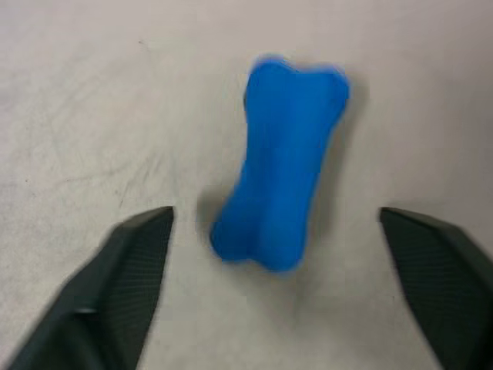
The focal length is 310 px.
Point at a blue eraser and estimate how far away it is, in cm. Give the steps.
Pixel: (295, 105)
Endpoints: (256, 260), (303, 69)
Span in the image = √((303 - 256)² + (260 - 69)²) = 197 px
Actual span ≈ 6.6 cm
Distance from the camera = focal length × actual span / span in the image = 310 × 6.6 / 197 = 10.4 cm
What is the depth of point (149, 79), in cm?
12.3
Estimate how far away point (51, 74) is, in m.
0.126
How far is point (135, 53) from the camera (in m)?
0.124
